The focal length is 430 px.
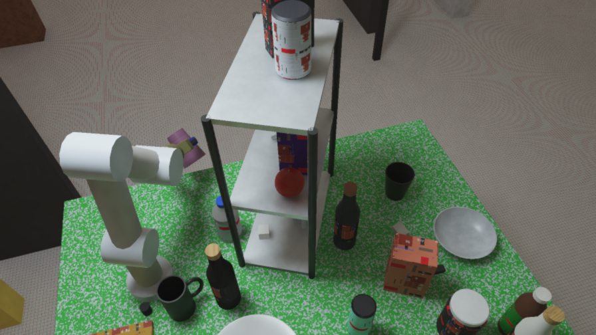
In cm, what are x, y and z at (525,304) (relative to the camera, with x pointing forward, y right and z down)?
(87.2, 46.2, 27.9)

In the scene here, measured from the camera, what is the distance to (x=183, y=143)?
109.3cm

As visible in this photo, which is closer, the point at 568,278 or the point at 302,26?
the point at 302,26

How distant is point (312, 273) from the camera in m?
1.05

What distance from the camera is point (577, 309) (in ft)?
6.00

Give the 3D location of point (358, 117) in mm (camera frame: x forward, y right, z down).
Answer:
(2636, 370, -305)

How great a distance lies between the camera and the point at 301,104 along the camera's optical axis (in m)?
0.73

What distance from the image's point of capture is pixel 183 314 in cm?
98.2

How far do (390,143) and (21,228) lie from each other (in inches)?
65.57

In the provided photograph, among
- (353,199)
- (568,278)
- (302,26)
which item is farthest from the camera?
(568,278)

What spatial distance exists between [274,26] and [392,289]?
2.208ft

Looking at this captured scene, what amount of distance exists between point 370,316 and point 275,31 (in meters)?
0.58

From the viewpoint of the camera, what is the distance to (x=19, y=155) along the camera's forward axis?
1.63 meters

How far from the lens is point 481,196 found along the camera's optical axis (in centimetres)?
222.8

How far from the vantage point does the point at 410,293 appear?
3.362 ft

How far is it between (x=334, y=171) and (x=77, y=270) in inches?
29.48

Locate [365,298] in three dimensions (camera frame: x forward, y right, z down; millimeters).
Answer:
(895, 141, 274)

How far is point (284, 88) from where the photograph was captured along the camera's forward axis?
0.76 metres

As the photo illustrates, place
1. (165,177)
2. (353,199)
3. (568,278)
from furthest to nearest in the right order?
(568,278) > (353,199) > (165,177)

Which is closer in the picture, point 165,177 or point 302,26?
point 302,26

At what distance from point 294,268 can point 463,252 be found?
1.442 feet

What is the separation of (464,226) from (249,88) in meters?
0.73

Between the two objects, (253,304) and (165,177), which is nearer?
(165,177)
